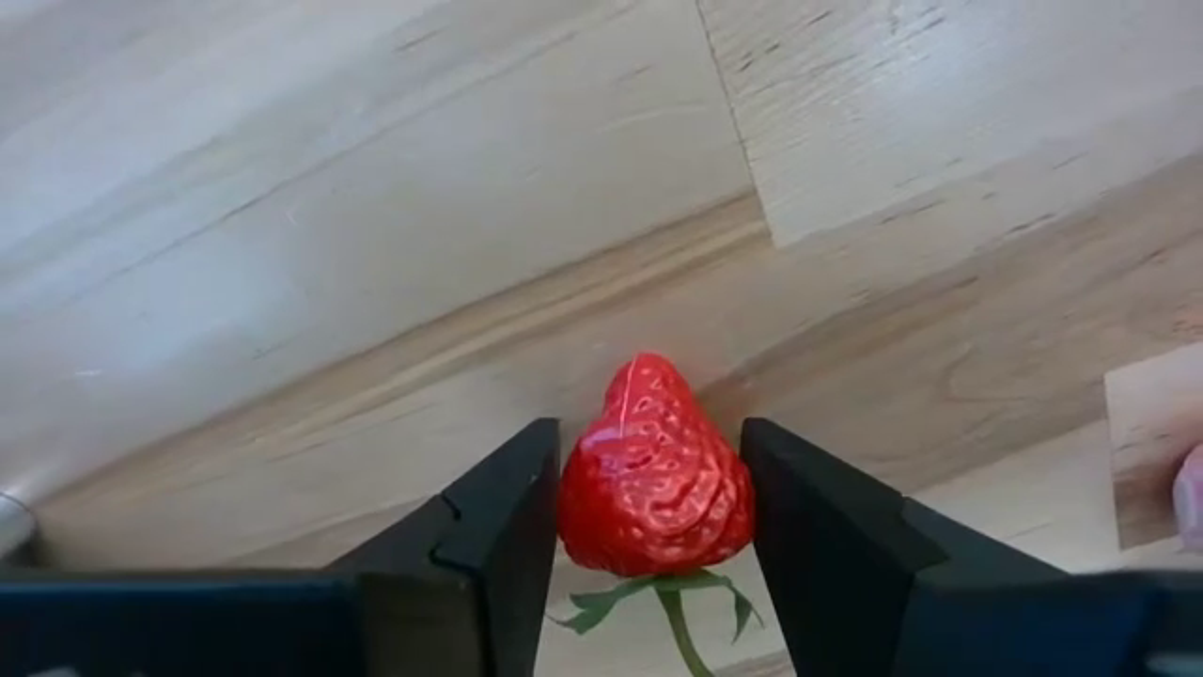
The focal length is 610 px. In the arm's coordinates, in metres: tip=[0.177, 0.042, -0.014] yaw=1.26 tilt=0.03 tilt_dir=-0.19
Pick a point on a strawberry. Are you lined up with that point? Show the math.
Strawberry: pixel (656, 472)
Going straight down, the gripper lands at: (662, 450)
Gap right in the picture ≈ -0.003 m
Gap up in the picture ≈ 0.006 m, after correcting for the viewing angle (in raw pixels, the point is below the landing spot)
Picture right, in the arm's axes = (cos(yaw), sin(yaw)) = (cos(1.26), sin(1.26)) = (0.306, 0.952)
Picture up, in the arm's axes = (-sin(yaw), cos(yaw)) = (-0.952, 0.306)
Move = gap right * picture right + gap up * picture up = -0.003 * (0.306, 0.952) + 0.006 * (-0.952, 0.306) = (-0.007, -0.001) m
Goal = tip + move = (0.177, 0.042) + (-0.007, -0.001) = (0.170, 0.041) m
Distance to move = sqrt((-0.007)^2 + (-0.001)^2) = 0.007 m
Lined up (within 0.02 m)? 0.007 < 0.02, so yes
